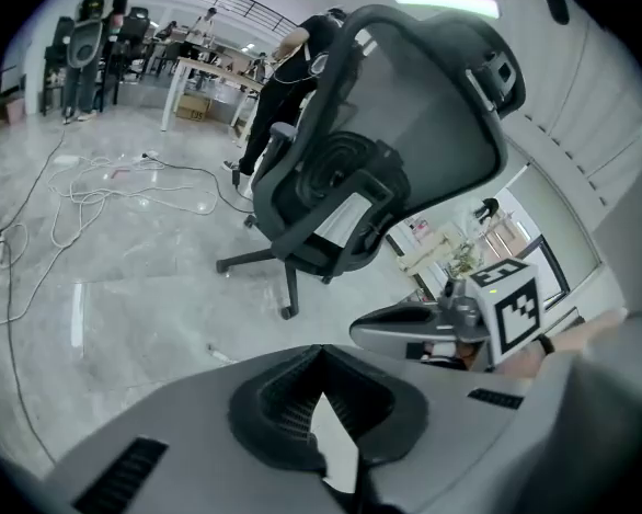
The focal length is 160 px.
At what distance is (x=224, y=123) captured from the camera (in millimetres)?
1955

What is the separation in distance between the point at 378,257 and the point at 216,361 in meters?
1.89

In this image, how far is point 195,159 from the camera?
109.0 centimetres

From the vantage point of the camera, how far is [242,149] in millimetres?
1693

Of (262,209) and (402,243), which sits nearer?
(262,209)

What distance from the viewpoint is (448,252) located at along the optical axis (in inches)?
73.75

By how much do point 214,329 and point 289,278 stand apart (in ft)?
1.33

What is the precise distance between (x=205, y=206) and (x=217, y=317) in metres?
0.70

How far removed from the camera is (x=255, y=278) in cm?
81.6

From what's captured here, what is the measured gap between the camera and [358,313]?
1115 millimetres

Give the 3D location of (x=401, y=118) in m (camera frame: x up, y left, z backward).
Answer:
(0.314, -0.181, -0.292)

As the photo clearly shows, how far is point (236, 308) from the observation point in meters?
0.66

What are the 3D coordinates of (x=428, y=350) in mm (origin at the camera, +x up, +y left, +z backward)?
(-87, -102, -126)

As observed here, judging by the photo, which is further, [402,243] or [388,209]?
[402,243]

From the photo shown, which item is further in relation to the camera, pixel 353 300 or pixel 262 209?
pixel 353 300

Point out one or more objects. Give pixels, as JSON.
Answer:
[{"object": "long bench", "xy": [221, 72]}]

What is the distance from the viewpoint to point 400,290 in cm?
177.1

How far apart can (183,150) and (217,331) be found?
1557mm
